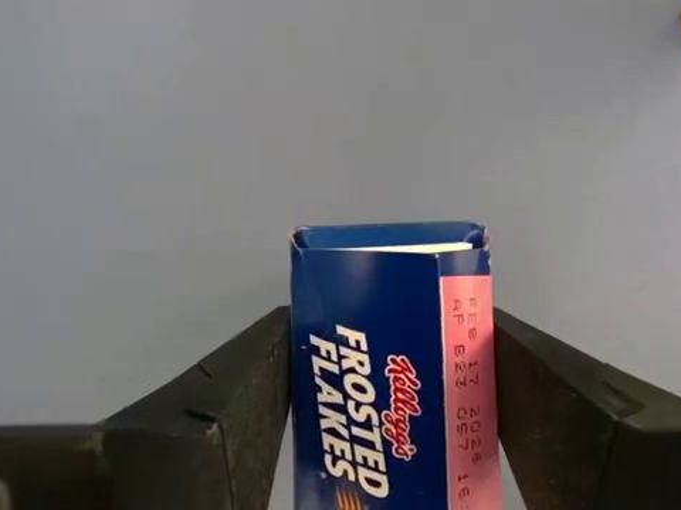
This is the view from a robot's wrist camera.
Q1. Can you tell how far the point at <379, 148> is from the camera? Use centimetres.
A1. approx. 22.0 cm

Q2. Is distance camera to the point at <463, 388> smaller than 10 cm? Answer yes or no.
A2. yes

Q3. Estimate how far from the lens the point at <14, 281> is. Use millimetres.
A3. approx. 231 mm

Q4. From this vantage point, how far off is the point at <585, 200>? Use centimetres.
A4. approx. 21.0 cm

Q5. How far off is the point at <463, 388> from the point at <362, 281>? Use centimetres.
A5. approx. 2.7 cm

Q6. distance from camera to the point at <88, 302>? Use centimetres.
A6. approx. 22.7 cm

